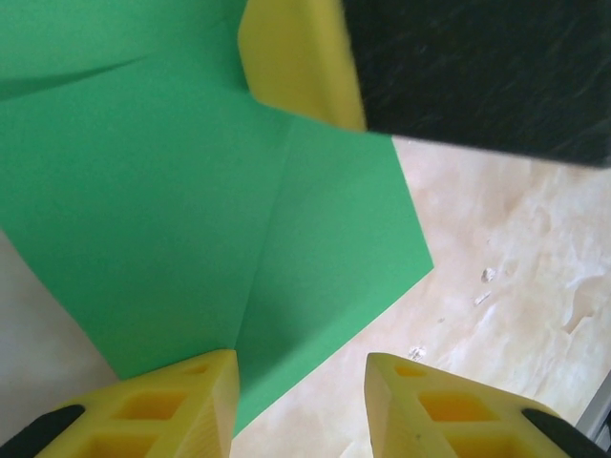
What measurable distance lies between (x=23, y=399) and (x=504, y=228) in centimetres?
16.6

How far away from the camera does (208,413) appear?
6.7 cm

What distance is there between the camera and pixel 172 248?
8.5cm

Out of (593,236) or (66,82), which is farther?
(593,236)

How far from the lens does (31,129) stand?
6.9 cm

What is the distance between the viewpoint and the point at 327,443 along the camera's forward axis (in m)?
0.119

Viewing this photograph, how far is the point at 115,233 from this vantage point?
0.079 metres

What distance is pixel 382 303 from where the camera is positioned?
0.124 meters

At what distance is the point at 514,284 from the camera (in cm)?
16.6

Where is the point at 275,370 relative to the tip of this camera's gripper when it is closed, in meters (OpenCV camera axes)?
(-0.008, 0.004, 0.011)

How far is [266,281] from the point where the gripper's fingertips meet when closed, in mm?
24

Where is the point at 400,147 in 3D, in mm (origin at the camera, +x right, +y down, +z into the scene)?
(32, -27, 118)

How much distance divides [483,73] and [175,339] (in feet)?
0.265

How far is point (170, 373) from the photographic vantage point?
0.076 metres

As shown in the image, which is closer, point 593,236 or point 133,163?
point 133,163

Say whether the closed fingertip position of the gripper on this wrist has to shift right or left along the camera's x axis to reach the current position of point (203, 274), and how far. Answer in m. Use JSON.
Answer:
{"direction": "left", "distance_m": 0.024}

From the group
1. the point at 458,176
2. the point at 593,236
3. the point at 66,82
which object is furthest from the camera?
the point at 593,236

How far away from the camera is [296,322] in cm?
10.6

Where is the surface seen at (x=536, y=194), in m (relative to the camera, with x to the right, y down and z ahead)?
(0.105, -0.017, 0.165)

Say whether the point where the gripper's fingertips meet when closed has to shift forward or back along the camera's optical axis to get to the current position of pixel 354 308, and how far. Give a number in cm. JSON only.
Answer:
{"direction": "forward", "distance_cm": 2.4}

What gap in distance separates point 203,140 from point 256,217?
2.2cm

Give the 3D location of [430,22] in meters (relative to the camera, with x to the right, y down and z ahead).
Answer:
(0.014, -0.023, 0.040)

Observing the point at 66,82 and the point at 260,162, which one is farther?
the point at 260,162

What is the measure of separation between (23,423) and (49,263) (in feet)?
0.107

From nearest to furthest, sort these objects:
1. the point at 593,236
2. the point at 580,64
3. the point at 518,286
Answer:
the point at 580,64
the point at 518,286
the point at 593,236

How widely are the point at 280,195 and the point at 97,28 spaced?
52 millimetres
